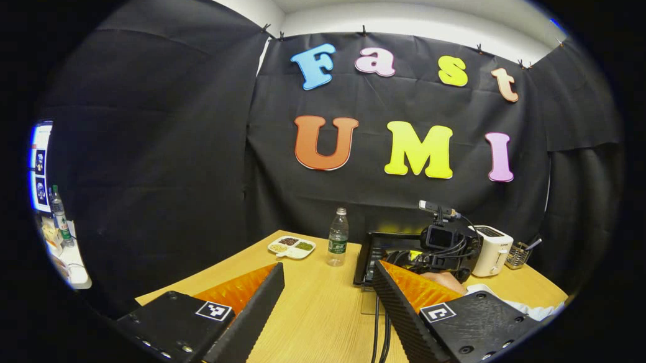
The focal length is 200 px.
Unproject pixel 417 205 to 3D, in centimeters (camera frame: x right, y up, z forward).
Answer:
(42.0, -12.5, 81.4)

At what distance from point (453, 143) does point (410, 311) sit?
949mm

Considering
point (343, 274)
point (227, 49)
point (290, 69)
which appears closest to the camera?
point (343, 274)

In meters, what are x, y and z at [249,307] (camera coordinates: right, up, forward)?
(-0.039, -0.073, 0.078)

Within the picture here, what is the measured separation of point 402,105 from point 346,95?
0.916ft

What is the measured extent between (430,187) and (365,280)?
57.8cm

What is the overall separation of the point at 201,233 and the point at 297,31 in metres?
1.428

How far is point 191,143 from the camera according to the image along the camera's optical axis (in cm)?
65.4

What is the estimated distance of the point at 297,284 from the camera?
45.1 centimetres

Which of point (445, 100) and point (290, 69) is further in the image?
point (290, 69)

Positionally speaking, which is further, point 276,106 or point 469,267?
point 276,106

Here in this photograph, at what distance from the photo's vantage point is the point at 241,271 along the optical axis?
470mm

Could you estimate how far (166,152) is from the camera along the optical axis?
1.855 ft

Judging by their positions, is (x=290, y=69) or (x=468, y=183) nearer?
(x=468, y=183)

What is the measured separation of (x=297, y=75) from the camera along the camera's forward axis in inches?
37.38

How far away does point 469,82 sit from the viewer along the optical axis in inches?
28.72

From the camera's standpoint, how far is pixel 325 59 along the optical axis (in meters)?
0.906

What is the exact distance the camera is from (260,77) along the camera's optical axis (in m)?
0.897

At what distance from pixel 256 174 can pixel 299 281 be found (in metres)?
0.665

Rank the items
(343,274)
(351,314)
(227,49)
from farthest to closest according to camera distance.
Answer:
(227,49), (343,274), (351,314)

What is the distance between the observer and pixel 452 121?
783 mm

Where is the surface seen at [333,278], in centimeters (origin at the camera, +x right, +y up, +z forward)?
(2.7, -30.8, 49.2)

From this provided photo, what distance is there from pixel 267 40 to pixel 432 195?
1.315 meters
